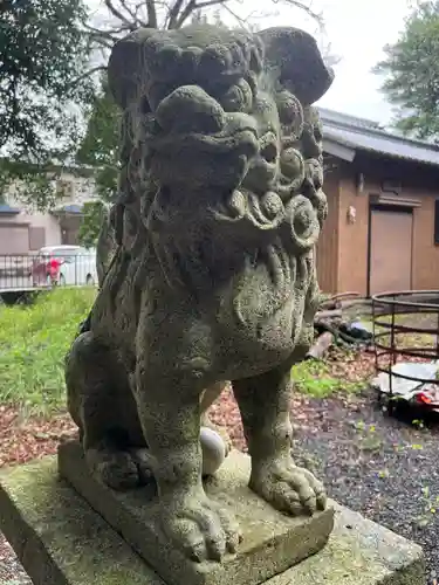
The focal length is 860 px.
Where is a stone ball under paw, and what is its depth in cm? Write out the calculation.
Location: (212, 451)
Edge pixels: (210, 428), (212, 474)
Apparent span = √((212 - 210)² + (474 - 428)²) = 46 px
Real span ≈ 7.4 cm
Depth = focal length × real span / apparent span = 860 × 7.4 / 46 = 138.3 cm
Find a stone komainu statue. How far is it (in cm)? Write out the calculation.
Location: (206, 269)
Edge pixels: (178, 545), (230, 31)
Apparent span = √((230 - 178)² + (545 - 31)²) = 517 px
Real span ≈ 70.8 cm
Depth = focal length × real span / apparent span = 860 × 70.8 / 517 = 117.8 cm
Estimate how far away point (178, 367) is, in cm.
117.8
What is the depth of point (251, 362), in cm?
118.8
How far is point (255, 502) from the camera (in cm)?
132.6
